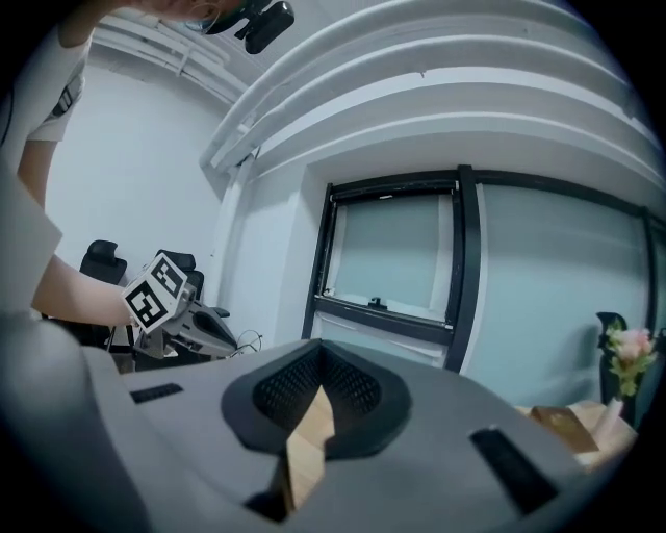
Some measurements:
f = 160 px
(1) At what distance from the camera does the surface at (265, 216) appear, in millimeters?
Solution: 1122 millimeters
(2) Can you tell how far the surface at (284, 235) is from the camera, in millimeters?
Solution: 940 millimeters
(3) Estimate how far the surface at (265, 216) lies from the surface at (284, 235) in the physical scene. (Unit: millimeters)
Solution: 335 millimeters
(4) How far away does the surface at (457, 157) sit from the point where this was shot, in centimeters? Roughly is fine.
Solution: 59 centimeters
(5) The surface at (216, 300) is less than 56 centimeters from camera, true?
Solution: No
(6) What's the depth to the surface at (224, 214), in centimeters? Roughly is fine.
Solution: 115 centimeters
